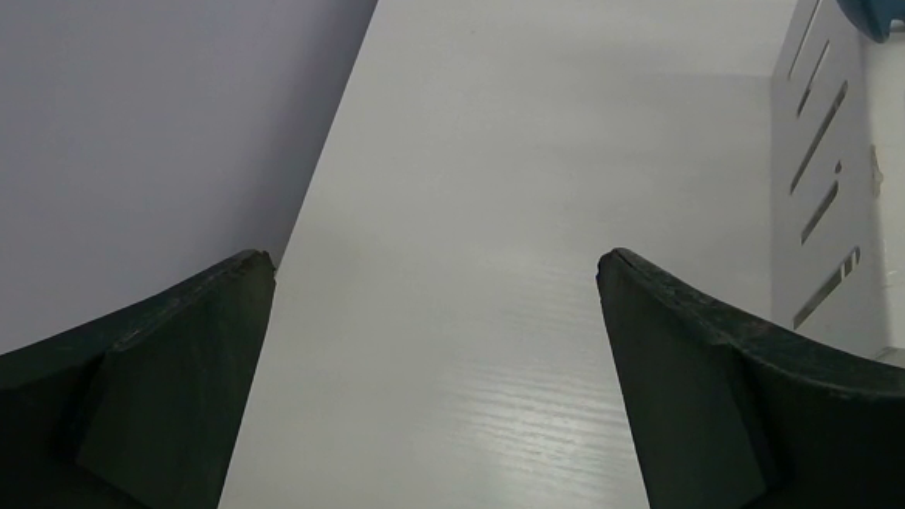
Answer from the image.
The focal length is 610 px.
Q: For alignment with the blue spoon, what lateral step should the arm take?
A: 11 centimeters right
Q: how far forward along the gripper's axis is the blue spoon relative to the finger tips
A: about 5 centimeters
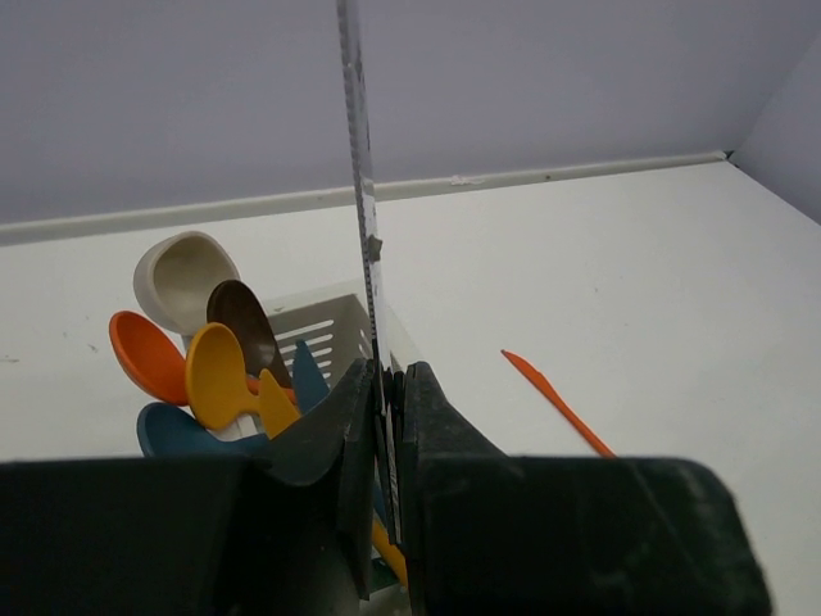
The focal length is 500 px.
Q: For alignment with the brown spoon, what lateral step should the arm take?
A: 8 centimeters left
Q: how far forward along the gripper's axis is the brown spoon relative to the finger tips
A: about 7 centimeters
